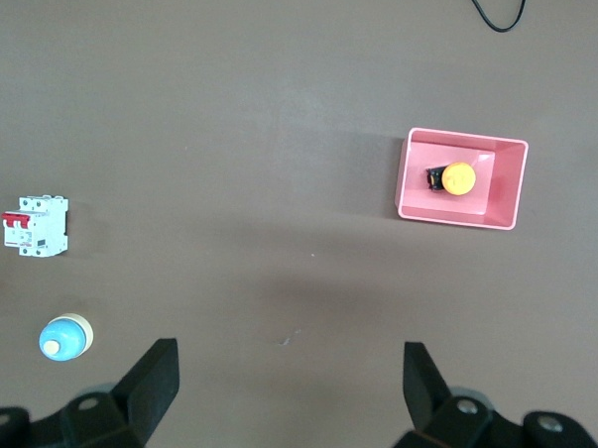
**Question:** How far in front of the end effector tip, along its axis, is the yellow button @ (x=459, y=175)?
A. 28.6 centimetres B. 19.3 centimetres
**Answer:** A

**Question:** In the wrist cam view, is the yellow button @ (x=459, y=175) up or down from where the gripper points, and by how much?
A. up: 6.8 centimetres B. down: 6.8 centimetres
**Answer:** A

**Question:** L/R offset to the yellow button @ (x=459, y=175) from the tips?
A. right: 17.5 centimetres B. left: 17.5 centimetres
**Answer:** A

